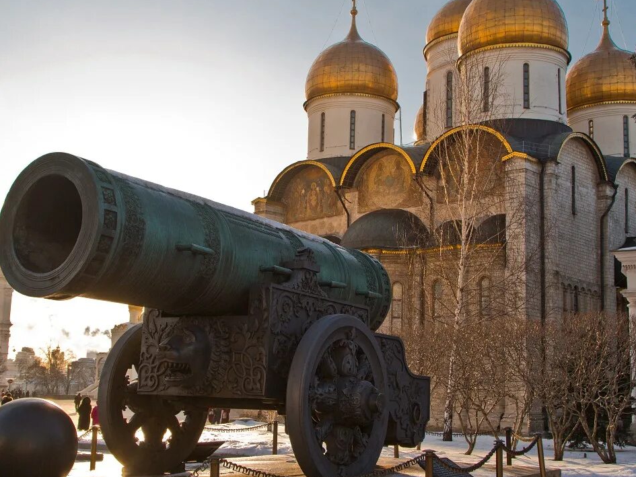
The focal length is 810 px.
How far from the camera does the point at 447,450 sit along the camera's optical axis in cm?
1446

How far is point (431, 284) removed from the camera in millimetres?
21521

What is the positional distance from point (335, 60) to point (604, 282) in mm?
11780

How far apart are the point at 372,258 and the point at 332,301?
1348 mm

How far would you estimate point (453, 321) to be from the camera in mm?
18156

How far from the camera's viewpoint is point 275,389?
528 cm

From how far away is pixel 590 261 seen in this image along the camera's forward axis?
2276 cm

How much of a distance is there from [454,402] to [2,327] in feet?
119

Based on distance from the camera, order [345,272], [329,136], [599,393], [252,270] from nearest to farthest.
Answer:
[252,270]
[345,272]
[599,393]
[329,136]

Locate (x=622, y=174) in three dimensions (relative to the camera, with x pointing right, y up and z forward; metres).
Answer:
(9.04, 1.90, 24.48)

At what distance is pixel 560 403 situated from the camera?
1465cm

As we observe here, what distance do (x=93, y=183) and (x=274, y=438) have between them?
7218mm

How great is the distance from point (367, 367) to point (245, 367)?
3.31ft

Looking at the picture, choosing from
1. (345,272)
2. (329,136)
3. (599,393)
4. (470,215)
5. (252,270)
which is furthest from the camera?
(329,136)

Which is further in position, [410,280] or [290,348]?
[410,280]

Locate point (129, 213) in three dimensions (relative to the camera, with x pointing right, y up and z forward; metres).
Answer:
(-1.06, 0.14, 4.53)

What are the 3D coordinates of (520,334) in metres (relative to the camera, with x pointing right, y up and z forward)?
(3.79, -1.80, 15.33)

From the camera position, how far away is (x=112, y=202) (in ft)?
14.5

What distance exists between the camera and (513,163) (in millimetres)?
20816

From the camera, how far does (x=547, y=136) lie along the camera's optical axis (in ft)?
75.0

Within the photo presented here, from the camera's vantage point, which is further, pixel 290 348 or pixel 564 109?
pixel 564 109

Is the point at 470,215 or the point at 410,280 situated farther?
the point at 410,280

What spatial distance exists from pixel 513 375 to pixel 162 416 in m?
11.3
